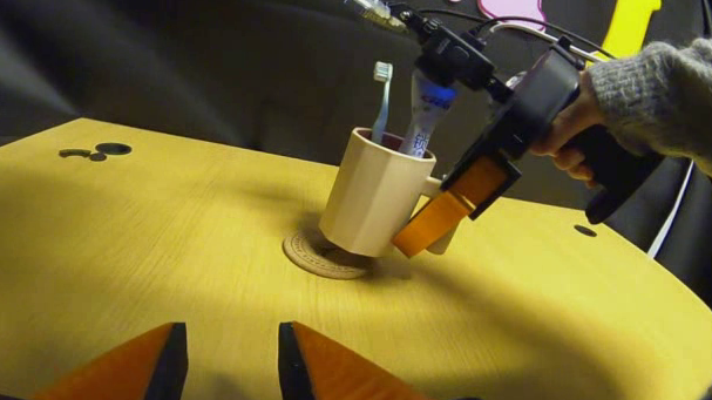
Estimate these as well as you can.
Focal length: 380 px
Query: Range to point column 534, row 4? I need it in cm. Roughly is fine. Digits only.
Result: 52
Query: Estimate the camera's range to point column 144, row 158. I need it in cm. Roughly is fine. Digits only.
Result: 45
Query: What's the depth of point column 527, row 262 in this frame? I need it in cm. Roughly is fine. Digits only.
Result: 47
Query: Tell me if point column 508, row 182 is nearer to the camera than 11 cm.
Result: No
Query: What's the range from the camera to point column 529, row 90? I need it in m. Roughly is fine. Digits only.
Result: 0.24
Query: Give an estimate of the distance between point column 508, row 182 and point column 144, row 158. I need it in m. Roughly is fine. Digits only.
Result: 0.45
